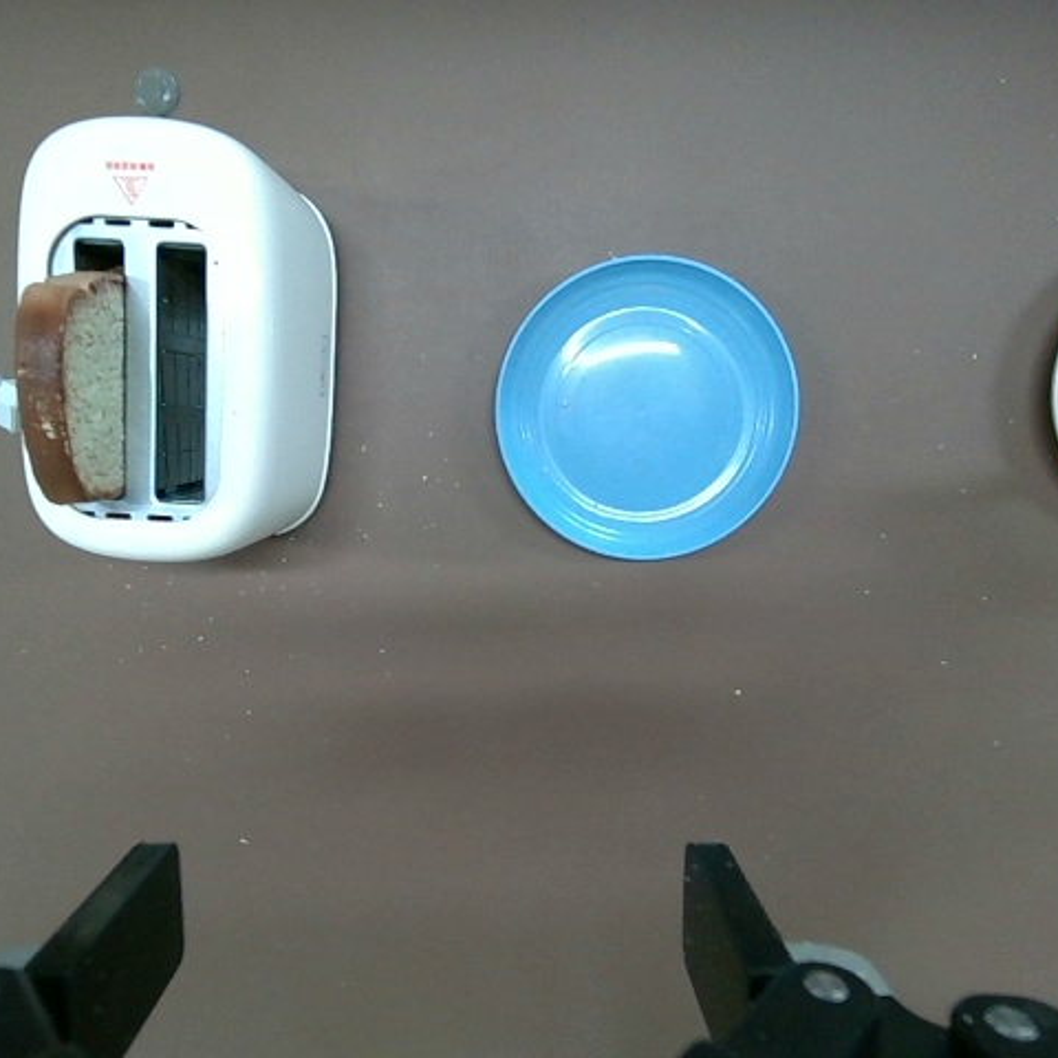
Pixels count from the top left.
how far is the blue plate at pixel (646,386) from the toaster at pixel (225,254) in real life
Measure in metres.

0.285 metres.

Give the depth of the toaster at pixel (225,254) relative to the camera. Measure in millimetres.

421 millimetres.

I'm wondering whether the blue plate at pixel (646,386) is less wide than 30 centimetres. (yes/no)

Yes.

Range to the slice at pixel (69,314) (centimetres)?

36.4 centimetres.

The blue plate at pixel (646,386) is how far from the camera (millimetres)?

576 millimetres.

